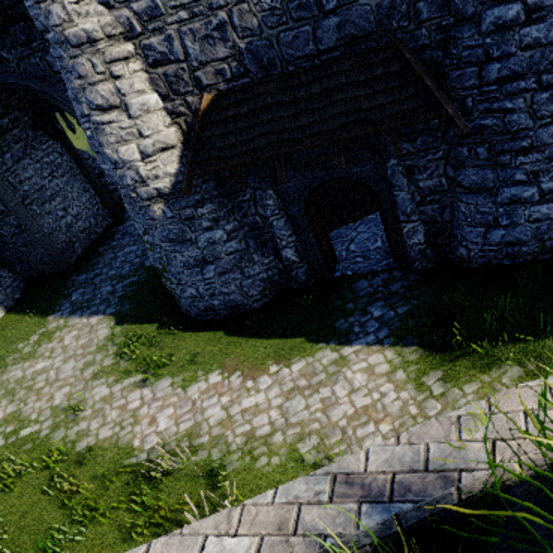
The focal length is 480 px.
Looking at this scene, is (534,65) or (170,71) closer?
(534,65)

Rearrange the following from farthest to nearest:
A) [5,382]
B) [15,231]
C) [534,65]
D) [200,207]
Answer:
[15,231], [5,382], [200,207], [534,65]

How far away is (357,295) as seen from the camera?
1210 cm

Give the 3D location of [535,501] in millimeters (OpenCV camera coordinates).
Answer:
(1071, 928, 1785)

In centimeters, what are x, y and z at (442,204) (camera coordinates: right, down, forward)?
(400, -169, 1104)

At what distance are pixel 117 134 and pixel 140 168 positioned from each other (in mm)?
833

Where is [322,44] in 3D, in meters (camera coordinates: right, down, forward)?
(1.00, -4.53, 9.71)

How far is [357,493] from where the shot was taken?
2.63 meters

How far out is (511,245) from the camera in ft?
32.7

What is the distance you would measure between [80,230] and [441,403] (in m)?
17.6

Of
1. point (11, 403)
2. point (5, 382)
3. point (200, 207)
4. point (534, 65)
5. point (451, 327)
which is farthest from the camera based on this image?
point (5, 382)

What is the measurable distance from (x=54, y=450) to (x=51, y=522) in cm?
178

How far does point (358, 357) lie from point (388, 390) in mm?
1196

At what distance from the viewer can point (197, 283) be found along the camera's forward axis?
13.3 meters

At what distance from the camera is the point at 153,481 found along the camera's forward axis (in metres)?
9.88

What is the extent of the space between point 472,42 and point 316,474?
8.60 meters

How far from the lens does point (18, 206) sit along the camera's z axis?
62.0ft

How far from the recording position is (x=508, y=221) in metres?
9.80

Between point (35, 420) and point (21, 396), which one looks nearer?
point (35, 420)

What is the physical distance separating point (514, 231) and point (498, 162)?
1502 mm

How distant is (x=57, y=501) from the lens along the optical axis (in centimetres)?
1051

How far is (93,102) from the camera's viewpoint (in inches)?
445

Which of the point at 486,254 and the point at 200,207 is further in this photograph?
the point at 200,207
